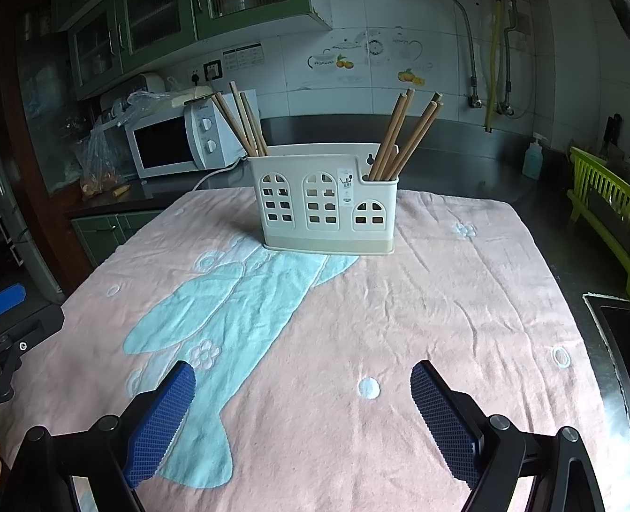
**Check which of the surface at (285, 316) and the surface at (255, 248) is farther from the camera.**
The surface at (255, 248)

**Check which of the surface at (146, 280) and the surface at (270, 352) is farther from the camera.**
The surface at (146, 280)

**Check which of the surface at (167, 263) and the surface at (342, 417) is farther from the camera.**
The surface at (167, 263)

